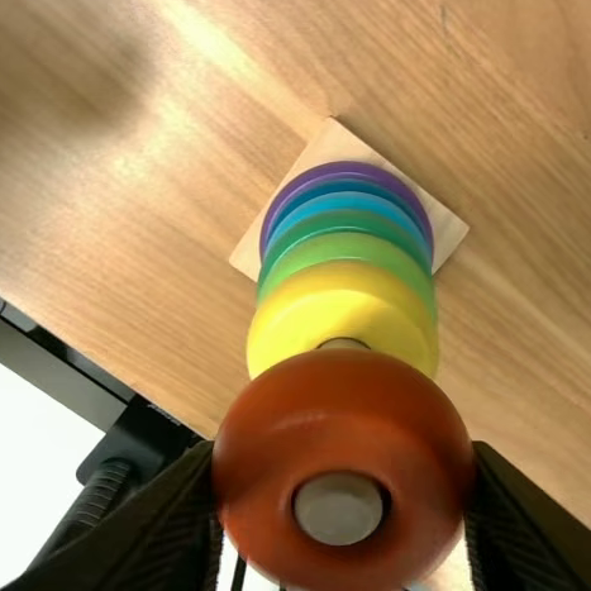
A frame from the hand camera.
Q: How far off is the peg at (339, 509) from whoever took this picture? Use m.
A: Estimated at 0.074 m.
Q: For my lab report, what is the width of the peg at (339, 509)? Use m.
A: 0.013 m wide.
